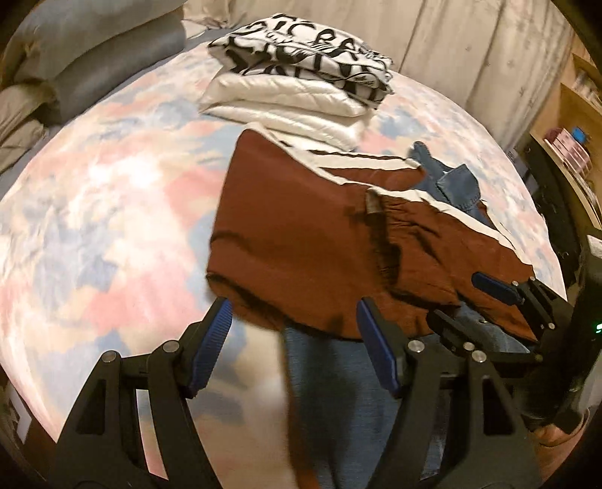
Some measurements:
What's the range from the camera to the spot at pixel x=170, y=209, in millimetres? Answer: 217
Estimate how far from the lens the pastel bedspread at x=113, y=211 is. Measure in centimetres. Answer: 19.5
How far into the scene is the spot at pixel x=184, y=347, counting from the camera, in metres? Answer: 0.072
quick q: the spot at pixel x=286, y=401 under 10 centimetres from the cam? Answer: No
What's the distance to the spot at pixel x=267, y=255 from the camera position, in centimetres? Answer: 19.0
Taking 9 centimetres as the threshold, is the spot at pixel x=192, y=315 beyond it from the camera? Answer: Yes
